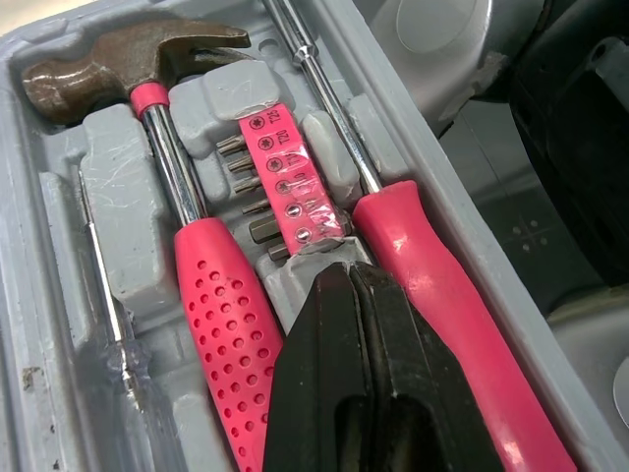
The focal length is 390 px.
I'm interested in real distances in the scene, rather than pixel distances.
What is the distance between the spot at (305, 150) and the spot at (45, 362), measured point to point? A rough figure will do. Use a full sentence. The distance from the spot at (305, 150) to the spot at (45, 362) is 86 mm.
Can you estimate how far the bit holder at (284, 178) is from the spot at (545, 369)? A rough figure will do. Use a full sentence. The actual distance between the spot at (545, 369) and the bit holder at (284, 178) is close to 81 mm.
Give me the range from the camera to the bit holder at (284, 178). A rough figure will do. Use a full sentence. As far as I can tell, the bit holder at (284, 178) is 109 mm from the camera.
